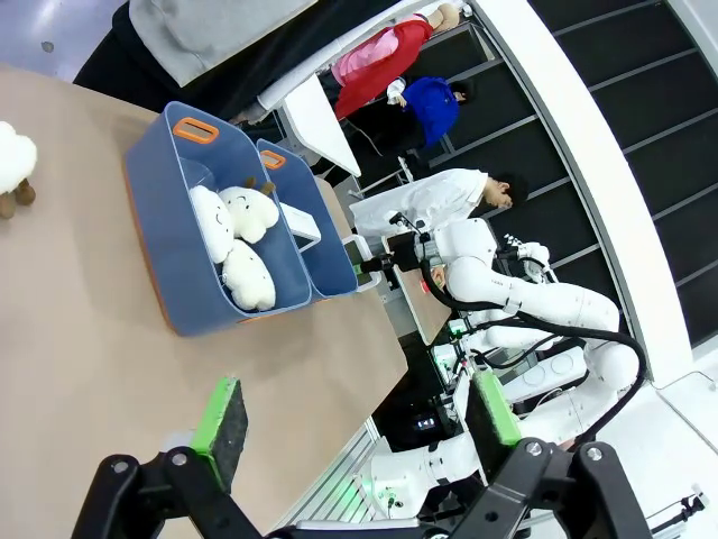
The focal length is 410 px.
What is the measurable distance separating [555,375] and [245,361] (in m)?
3.978

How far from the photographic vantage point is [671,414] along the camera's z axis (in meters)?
3.166

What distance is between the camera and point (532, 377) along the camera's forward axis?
3.806 meters

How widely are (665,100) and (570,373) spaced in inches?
129.87

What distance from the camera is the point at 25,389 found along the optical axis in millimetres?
235

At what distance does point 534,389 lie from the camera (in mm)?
3748

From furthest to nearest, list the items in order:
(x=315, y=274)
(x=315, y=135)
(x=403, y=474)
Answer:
(x=315, y=135)
(x=403, y=474)
(x=315, y=274)

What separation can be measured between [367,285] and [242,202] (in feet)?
1.618

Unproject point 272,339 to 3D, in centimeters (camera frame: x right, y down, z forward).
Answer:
(-12.9, 9.6, 59.5)

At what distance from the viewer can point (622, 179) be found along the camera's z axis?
3755mm

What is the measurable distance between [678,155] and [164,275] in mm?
5045

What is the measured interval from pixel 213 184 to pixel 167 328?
27.4cm

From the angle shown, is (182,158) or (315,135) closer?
(182,158)

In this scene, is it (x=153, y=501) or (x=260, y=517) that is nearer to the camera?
(x=153, y=501)

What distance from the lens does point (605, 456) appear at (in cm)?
8.4

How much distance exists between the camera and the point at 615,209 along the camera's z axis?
3828 millimetres

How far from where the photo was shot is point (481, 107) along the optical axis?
4434 mm

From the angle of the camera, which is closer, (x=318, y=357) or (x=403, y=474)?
(x=318, y=357)

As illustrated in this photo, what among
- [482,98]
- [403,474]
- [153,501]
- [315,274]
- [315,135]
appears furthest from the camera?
[482,98]

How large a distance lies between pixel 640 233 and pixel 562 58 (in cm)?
217.3

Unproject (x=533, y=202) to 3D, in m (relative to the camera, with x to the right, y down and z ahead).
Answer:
(2.016, -0.840, 4.348)

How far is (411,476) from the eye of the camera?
90.5 cm

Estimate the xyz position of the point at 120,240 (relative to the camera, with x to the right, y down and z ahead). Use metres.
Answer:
(-0.262, -0.038, 0.395)
